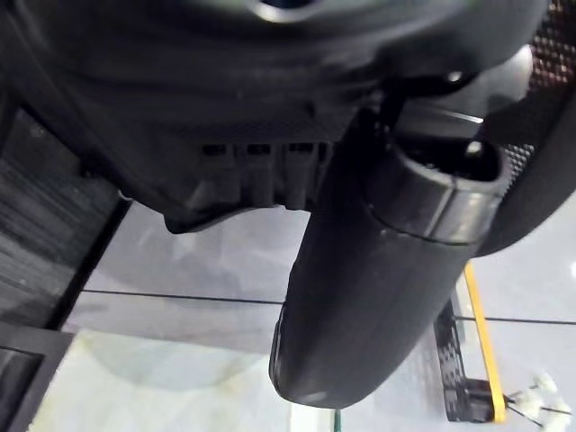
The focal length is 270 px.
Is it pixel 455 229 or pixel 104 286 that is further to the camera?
pixel 104 286

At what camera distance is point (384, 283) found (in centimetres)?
4.5

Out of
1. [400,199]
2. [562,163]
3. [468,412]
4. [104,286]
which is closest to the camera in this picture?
[400,199]

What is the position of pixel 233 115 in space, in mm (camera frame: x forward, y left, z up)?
(61, 15, 25)

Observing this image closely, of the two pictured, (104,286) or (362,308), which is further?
(104,286)

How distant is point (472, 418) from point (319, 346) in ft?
1.876

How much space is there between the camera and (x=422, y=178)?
0.117 feet

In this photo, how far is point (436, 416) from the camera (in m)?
0.494

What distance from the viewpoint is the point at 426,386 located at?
1.713 feet

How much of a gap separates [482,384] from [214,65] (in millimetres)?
541

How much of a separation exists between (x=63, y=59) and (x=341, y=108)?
0.217 ft

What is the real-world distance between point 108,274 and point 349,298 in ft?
2.735

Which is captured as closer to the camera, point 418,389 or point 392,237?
point 392,237

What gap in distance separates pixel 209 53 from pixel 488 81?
0.046 metres

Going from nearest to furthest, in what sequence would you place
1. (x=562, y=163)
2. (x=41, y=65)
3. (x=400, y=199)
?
(x=400, y=199) → (x=41, y=65) → (x=562, y=163)

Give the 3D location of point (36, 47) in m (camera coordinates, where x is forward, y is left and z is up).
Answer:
(0.068, 0.067, 0.046)

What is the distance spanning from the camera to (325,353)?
0.057 meters

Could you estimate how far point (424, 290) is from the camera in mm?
45

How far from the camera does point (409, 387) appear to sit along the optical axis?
527 mm

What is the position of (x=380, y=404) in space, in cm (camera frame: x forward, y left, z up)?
(52.0, -15.1, -33.5)

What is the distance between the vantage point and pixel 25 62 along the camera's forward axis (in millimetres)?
83

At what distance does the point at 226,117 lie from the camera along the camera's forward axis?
6.2 cm
